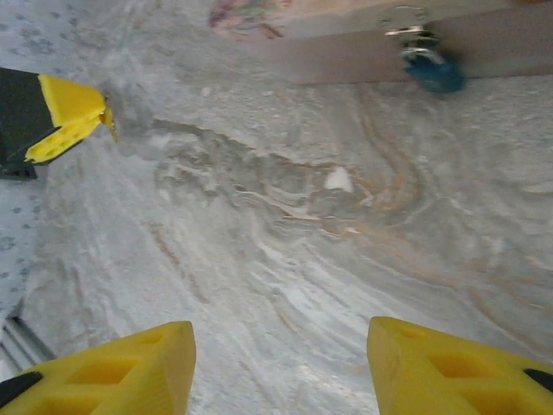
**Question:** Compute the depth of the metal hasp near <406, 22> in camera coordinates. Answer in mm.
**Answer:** 151 mm

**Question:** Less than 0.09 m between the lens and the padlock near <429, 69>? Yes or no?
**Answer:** No

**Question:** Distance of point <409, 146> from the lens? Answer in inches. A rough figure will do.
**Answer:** 8 in

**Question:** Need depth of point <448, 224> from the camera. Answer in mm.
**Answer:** 197 mm

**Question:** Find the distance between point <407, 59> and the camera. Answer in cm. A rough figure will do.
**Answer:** 17 cm

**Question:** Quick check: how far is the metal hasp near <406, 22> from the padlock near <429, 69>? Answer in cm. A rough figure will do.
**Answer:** 3 cm

